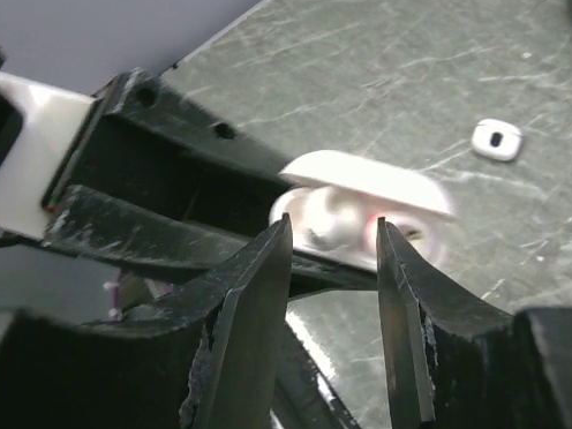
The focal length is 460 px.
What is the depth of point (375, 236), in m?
0.170
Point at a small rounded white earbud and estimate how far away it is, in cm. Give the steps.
Position in the image: (335, 218)
Edge pixels: (304, 225), (364, 207)
Size in pixels = √((364 - 304)² + (225 - 207)²) = 63 px
True size ≈ 2.4 cm
Distance from the camera = focal length · true size / size in pixels = 460 · 2.4 / 63 = 17.5 cm
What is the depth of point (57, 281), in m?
0.562
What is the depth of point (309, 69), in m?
0.617
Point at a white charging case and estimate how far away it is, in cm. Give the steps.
Position in the image: (412, 201)
Edge pixels: (286, 192), (442, 234)
Size in pixels = √((442 - 286)² + (234 - 192)²) = 162 px
True size ≈ 6.1 cm
Distance from the camera = focal length · true size / size in pixels = 460 · 6.1 / 162 = 17.3 cm
